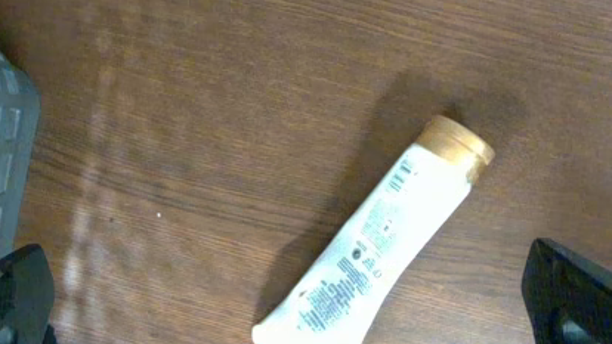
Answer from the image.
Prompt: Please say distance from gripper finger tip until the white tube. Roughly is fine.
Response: About 25 centimetres.

